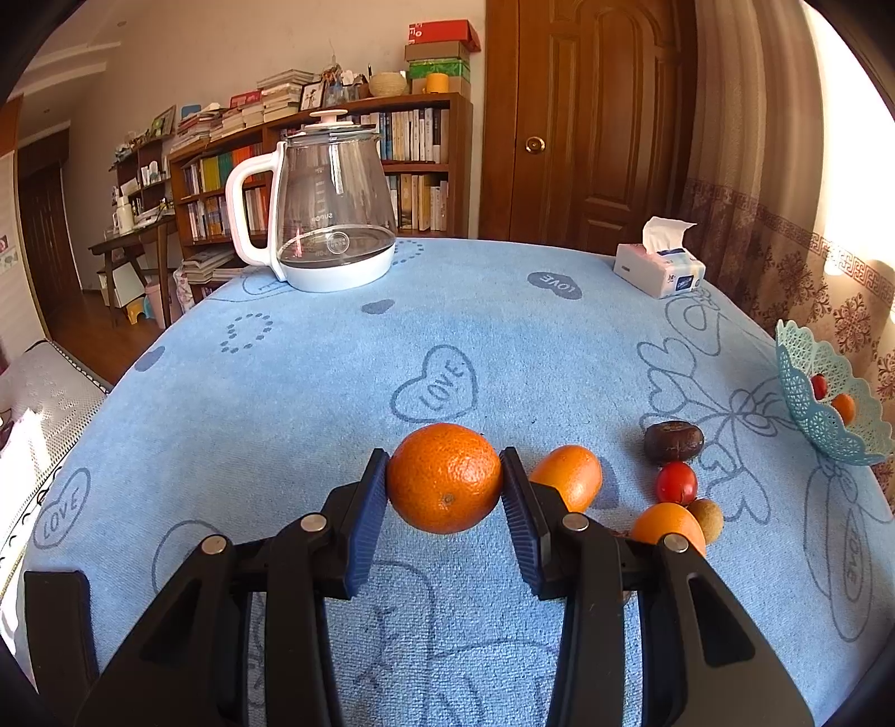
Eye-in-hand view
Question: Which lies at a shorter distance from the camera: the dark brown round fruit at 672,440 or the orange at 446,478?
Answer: Looks like the orange.

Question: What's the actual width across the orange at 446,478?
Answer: Probably around 3.7 centimetres.

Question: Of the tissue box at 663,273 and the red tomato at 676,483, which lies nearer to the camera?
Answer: Going with the red tomato.

